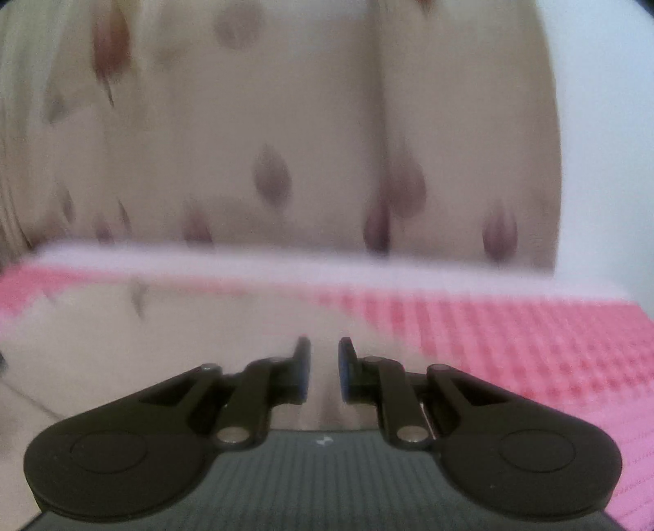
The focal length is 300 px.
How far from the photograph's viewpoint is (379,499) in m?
0.04

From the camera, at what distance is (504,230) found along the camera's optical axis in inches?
14.13

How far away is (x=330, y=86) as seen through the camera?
318 millimetres

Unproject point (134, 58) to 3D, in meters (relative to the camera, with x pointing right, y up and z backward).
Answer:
(-0.287, 0.323, -0.295)

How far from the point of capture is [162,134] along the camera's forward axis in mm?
369

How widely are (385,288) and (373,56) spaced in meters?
0.28

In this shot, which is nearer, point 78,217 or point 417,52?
point 417,52

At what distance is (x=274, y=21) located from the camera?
28.1 cm

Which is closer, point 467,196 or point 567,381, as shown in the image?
point 567,381

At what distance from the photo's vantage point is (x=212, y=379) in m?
0.08

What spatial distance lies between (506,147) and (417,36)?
16.8 centimetres

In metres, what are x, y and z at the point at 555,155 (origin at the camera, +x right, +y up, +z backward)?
(0.291, 0.157, -0.291)

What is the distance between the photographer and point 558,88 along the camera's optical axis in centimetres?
24.9

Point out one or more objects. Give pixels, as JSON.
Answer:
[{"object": "sweater", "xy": [171, 339]}]

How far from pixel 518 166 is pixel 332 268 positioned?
276mm

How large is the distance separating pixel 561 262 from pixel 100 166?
2.552 ft

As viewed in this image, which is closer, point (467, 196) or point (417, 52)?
point (417, 52)

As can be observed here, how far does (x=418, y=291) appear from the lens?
331mm
